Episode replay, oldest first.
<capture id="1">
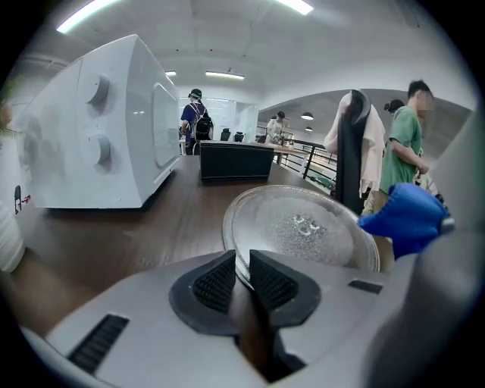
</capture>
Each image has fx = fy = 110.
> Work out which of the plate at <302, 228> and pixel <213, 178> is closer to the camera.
the plate at <302, 228>
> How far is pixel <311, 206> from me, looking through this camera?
209 millimetres
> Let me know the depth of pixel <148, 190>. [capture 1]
156 millimetres
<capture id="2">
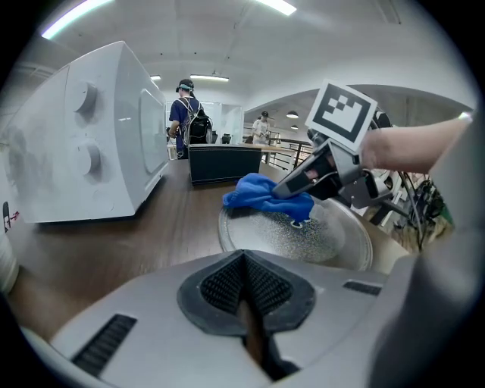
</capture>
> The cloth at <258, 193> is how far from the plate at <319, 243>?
124 millimetres
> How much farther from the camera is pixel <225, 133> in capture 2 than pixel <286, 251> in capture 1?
4744 millimetres
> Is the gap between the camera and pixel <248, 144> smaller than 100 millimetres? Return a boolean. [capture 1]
false
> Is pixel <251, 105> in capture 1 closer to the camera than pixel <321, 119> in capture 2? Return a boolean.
false
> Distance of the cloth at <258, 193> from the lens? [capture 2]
193 millimetres
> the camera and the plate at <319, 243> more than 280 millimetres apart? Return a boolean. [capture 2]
false
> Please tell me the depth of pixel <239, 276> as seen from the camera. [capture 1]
113 millimetres
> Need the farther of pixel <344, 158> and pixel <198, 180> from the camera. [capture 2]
pixel <198, 180>
